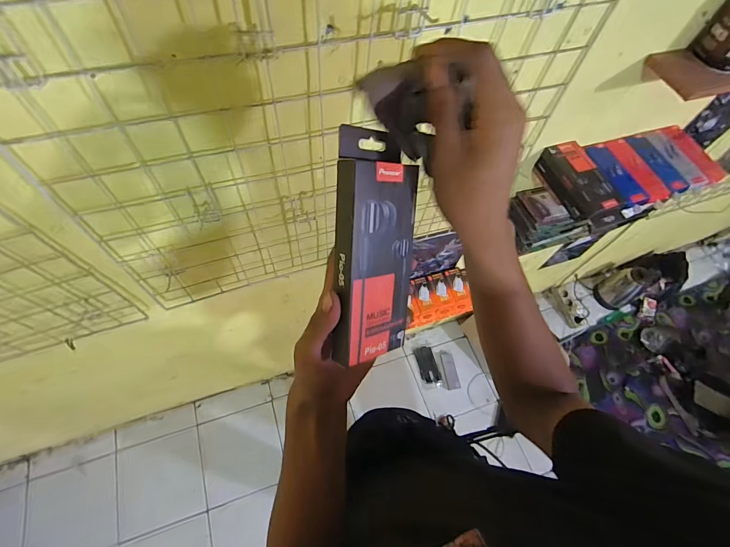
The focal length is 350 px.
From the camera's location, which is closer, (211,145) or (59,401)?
(211,145)

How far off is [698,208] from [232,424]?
6.113 feet

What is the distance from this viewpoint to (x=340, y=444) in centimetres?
36.8

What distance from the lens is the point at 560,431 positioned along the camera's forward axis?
33.4 cm

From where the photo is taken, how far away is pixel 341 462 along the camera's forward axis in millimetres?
373

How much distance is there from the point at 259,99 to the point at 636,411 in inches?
74.71

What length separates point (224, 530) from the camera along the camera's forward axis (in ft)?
4.09

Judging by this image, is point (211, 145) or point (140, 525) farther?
point (140, 525)

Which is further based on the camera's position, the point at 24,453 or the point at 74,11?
the point at 24,453

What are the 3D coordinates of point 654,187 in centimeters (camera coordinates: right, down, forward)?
(55.5, -16.5, 69.6)

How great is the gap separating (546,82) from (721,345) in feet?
6.33

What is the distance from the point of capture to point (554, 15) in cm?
45.2

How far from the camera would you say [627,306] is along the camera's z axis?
5.751 ft

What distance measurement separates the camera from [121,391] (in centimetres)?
126.5

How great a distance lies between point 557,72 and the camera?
1.769ft

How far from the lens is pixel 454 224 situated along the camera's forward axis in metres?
0.29

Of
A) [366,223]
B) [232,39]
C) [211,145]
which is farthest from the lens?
[211,145]

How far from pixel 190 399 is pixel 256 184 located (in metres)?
1.20

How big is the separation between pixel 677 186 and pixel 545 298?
3.536 feet

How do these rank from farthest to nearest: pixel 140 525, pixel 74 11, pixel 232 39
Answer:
1. pixel 140 525
2. pixel 232 39
3. pixel 74 11

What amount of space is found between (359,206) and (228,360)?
130.4 centimetres

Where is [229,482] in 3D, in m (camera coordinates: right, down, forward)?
(-0.508, 0.781, 1.303)

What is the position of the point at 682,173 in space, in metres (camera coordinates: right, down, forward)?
(0.631, -0.200, 0.724)
